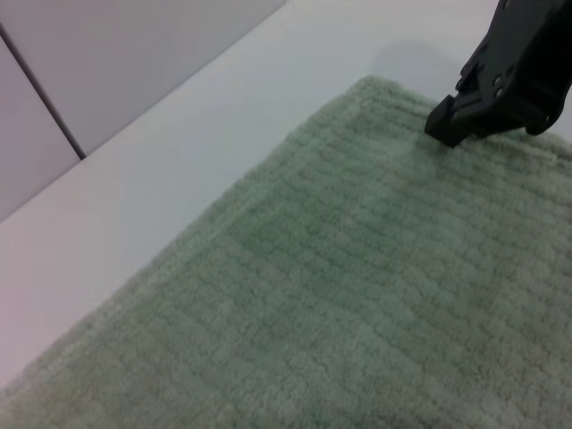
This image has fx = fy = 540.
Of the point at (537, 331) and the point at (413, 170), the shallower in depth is the point at (537, 331).
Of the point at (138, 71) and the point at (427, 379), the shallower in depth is the point at (427, 379).
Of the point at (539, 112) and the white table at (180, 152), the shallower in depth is the point at (539, 112).
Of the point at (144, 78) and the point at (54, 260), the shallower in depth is the point at (54, 260).
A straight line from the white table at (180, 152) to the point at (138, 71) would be 6.5 cm long.
